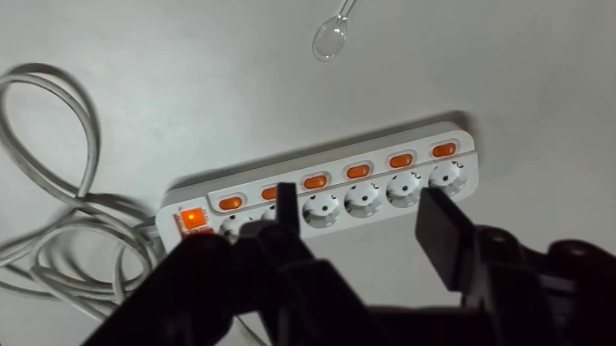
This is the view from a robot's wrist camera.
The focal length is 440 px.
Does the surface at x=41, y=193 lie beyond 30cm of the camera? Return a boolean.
true

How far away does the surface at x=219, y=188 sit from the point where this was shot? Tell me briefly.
Somewhere near 42.1cm.

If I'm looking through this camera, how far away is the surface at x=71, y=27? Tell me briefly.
Somewhere near 37.1cm.

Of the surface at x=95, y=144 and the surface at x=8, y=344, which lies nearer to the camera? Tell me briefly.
That would be the surface at x=95, y=144.

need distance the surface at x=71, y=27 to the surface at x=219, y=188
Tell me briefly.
Straight line: 19.4cm.

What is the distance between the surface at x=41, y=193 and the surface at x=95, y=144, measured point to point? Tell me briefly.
approx 8.4cm

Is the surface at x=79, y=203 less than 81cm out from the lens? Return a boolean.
true

